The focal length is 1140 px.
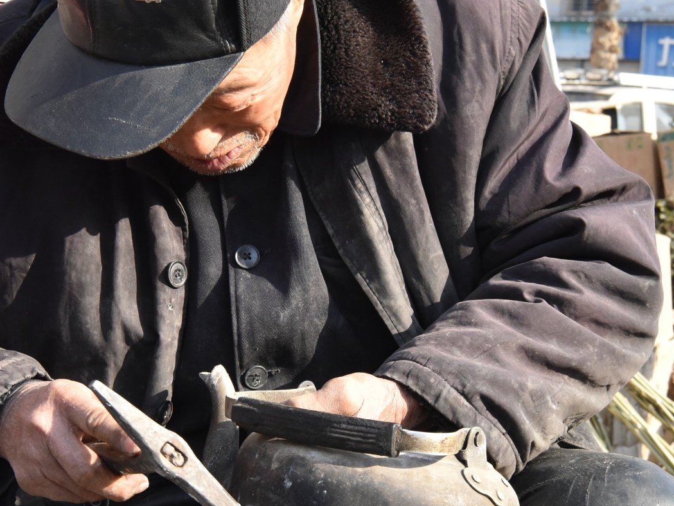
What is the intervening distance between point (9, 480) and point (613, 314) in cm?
88

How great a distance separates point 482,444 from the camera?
1350mm

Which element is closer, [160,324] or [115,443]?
[115,443]

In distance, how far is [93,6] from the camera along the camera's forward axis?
146cm

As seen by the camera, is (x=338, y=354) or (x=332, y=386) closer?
(x=332, y=386)

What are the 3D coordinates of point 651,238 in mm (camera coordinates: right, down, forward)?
(477, -22, 1742)

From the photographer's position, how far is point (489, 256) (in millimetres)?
1785

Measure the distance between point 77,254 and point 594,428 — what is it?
2270 millimetres

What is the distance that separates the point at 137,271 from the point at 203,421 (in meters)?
0.25

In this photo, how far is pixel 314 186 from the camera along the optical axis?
5.66ft

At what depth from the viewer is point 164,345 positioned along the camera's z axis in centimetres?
166

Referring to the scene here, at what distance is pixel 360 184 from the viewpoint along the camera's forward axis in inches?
67.6

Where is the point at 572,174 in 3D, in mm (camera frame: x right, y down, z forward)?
(356, -118, 1738)

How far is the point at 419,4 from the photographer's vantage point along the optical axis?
5.86 ft

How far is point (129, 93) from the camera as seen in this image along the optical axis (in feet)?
4.77

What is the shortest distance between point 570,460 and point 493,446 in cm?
18

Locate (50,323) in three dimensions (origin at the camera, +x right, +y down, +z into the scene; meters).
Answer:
(-0.42, 0.10, 1.67)

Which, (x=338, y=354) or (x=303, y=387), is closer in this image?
(x=303, y=387)

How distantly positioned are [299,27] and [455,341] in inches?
21.2

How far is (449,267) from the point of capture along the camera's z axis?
5.88 feet

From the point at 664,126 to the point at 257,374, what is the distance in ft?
29.1
